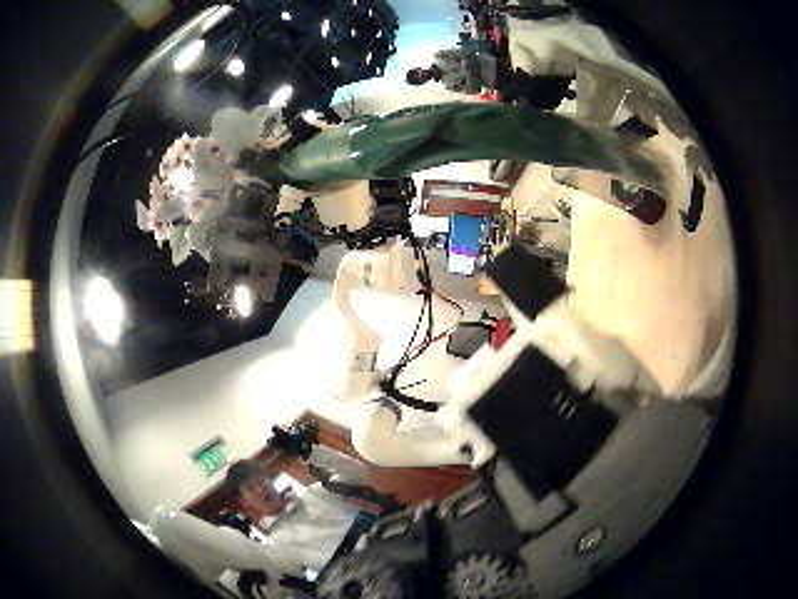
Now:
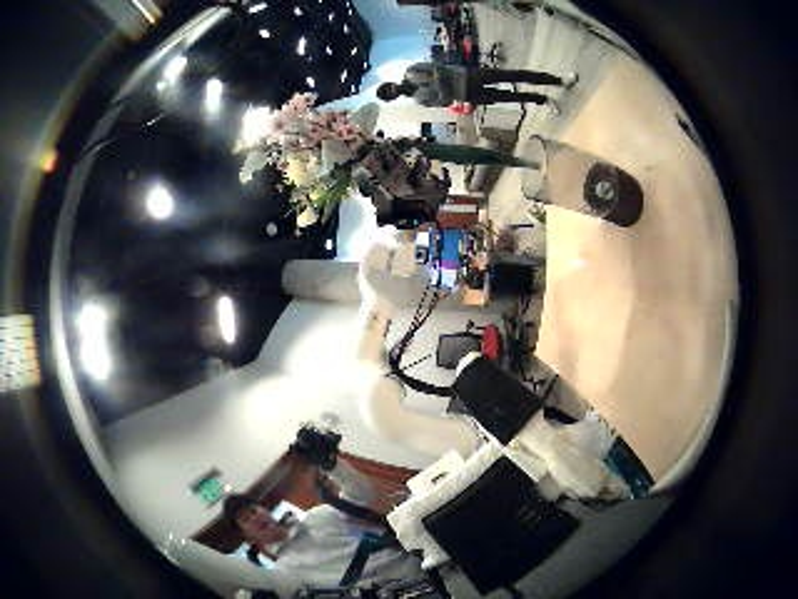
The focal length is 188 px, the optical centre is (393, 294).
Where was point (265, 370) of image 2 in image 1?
[278, 345]
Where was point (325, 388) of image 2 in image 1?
[335, 365]
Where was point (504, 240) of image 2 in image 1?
[527, 231]
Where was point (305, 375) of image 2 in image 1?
[317, 352]
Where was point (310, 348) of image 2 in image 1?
[323, 325]
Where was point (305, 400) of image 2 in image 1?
[315, 376]
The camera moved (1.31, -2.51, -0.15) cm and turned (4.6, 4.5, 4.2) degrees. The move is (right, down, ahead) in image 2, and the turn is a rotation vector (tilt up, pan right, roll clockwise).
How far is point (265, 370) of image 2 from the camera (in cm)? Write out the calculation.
Same point in image 1: (278, 345)
Lens distortion: too large to triangulate
Depth ≈ 215.9 cm
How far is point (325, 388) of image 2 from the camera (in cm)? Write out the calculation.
Same point in image 1: (335, 365)
Lens distortion: too large to triangulate
Depth ≈ 196.6 cm
